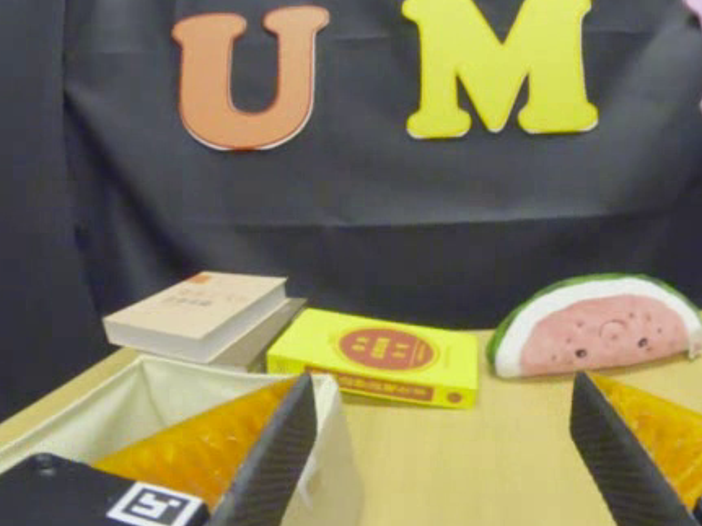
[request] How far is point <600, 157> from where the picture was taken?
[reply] Approx. 84.9 centimetres
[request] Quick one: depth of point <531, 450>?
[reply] Approx. 50.5 centimetres
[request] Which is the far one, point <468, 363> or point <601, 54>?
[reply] Point <601, 54>
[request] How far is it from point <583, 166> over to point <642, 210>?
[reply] Approx. 15.0 centimetres
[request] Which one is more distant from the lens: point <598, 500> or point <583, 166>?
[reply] Point <583, 166>
